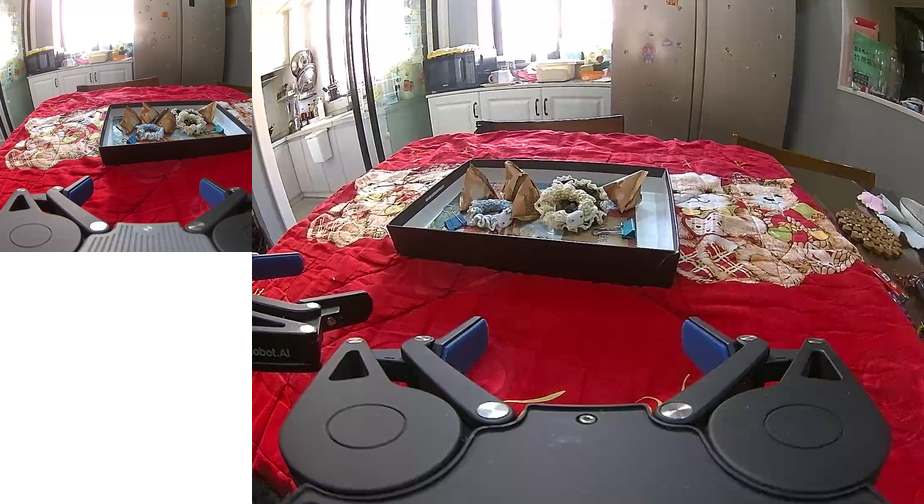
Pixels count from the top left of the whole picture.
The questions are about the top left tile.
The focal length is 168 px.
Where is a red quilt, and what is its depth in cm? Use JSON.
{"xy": [150, 174], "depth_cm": 28.2}
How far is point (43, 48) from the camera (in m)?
1.539
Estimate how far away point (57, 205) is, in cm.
7.4
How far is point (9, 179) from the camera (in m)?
0.247
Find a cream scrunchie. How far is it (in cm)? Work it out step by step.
Location: (189, 121)
Endpoints: (181, 111), (199, 134)
Size in the image = √((199 - 181)² + (134 - 111)²) = 29 px
True size ≈ 6.9 cm
Depth = focal length × true size / size in the image = 168 × 6.9 / 29 = 40.0 cm
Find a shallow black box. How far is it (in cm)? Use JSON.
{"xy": [173, 152], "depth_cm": 30.4}
